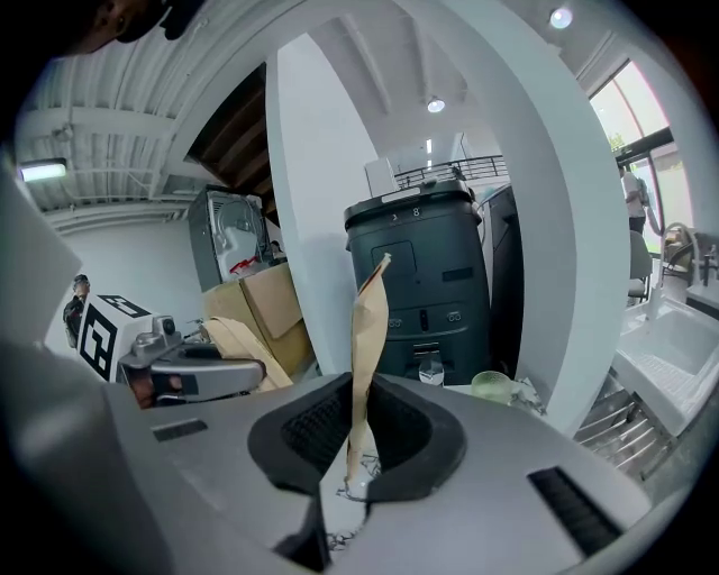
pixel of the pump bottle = not visible
